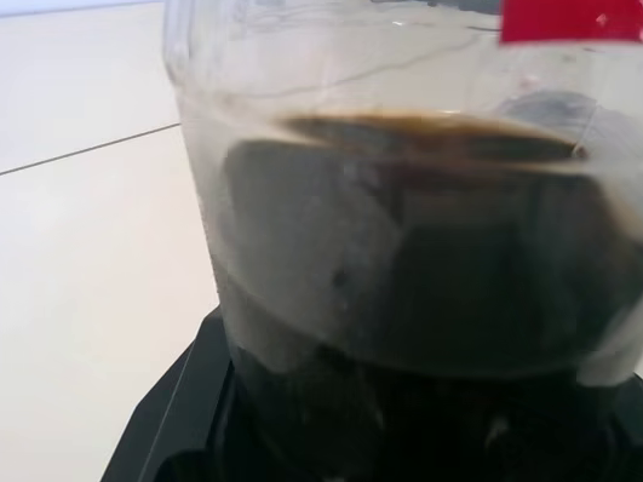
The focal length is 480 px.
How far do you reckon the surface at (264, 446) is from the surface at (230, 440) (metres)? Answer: 0.008
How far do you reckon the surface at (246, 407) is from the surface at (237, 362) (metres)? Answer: 0.007
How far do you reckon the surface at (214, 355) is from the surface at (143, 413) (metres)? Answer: 0.012
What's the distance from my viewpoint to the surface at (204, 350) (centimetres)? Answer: 7.2
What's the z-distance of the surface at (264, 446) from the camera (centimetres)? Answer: 6.8
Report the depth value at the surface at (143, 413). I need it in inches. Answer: 2.5
